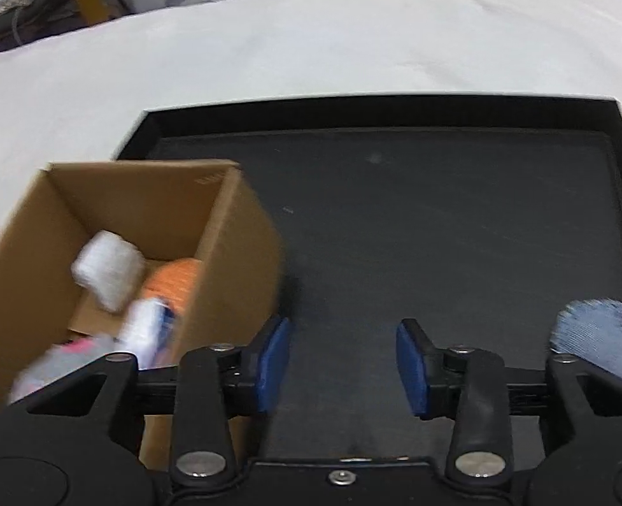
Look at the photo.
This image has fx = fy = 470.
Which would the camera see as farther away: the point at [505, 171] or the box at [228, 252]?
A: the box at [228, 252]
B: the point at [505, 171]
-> B
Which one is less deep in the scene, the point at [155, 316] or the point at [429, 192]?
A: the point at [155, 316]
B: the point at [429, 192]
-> A
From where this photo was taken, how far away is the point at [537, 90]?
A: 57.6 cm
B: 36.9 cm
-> B
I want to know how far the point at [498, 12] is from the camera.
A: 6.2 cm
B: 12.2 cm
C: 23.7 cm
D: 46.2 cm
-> D
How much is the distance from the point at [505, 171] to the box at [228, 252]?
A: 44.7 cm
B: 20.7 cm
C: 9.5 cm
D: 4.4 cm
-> B
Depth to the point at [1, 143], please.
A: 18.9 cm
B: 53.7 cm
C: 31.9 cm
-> B
